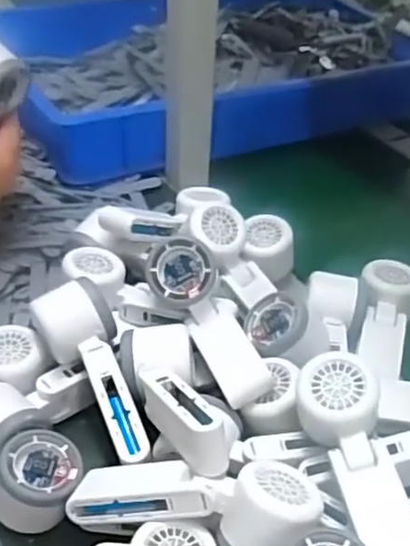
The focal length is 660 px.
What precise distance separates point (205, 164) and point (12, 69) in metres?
0.245

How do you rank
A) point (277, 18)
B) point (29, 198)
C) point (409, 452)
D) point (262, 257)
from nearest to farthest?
point (409, 452), point (262, 257), point (29, 198), point (277, 18)

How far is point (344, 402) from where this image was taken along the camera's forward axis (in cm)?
44.3

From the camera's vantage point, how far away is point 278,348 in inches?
20.79

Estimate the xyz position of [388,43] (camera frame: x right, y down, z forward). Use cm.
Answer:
(27.1, -33.4, 102.5)

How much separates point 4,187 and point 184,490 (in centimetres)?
35.7

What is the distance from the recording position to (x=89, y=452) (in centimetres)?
54.4

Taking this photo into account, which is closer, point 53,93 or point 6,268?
point 6,268

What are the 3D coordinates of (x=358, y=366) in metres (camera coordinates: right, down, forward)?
(0.106, 0.066, 0.454)

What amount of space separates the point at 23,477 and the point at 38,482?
0.41 inches

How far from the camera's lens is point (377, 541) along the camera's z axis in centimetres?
39.4

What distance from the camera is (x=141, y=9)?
1.083 m

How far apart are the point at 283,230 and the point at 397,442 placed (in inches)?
10.61

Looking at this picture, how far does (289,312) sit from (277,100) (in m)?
0.445

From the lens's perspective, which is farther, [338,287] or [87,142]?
[87,142]

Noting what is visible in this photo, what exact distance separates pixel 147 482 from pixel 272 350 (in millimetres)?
158

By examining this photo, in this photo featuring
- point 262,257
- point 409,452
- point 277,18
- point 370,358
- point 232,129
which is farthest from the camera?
point 277,18

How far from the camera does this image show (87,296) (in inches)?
20.40

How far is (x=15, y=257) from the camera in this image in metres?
0.680

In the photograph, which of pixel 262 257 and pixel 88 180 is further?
pixel 88 180

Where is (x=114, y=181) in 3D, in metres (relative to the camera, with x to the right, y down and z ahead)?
(-0.109, -0.107, 0.814)

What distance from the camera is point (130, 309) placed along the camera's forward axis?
23.33 inches

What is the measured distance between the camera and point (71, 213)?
744 millimetres
